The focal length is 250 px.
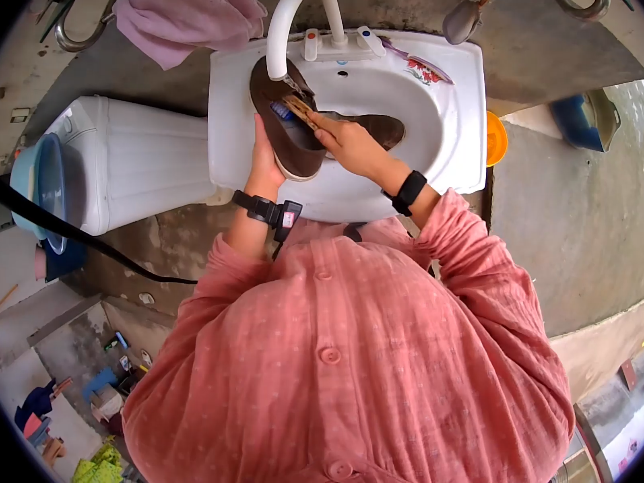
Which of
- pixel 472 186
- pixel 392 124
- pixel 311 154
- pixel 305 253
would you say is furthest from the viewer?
pixel 392 124

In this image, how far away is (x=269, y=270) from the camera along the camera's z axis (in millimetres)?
386

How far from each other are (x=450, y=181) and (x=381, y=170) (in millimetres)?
226

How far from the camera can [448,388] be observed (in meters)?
0.139

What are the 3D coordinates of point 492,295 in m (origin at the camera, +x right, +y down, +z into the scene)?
(0.188, 0.063, 0.222)

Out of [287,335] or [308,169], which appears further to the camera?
[308,169]

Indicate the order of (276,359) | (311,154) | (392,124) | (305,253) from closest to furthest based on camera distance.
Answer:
(276,359) < (305,253) < (311,154) < (392,124)

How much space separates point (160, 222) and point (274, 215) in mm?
1458

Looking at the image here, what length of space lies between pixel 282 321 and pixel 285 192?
37.5cm

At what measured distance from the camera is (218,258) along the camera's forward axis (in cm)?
34.4

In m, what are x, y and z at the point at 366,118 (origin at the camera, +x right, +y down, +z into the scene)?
(0.105, -0.295, 0.538)

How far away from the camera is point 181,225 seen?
4.665 feet

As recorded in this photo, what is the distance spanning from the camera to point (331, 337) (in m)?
0.191

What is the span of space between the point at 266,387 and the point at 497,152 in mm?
1256

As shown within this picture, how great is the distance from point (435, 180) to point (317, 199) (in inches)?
9.69

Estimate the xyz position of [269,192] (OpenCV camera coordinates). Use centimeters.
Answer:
(-8.4, -7.7, 38.4)

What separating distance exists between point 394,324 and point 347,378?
0.193 feet

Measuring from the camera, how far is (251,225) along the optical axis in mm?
363

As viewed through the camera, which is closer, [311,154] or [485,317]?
[485,317]

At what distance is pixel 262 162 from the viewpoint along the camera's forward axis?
36.5cm

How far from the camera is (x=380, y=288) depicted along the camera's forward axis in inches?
8.69

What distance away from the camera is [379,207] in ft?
1.665

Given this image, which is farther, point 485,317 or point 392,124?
point 392,124
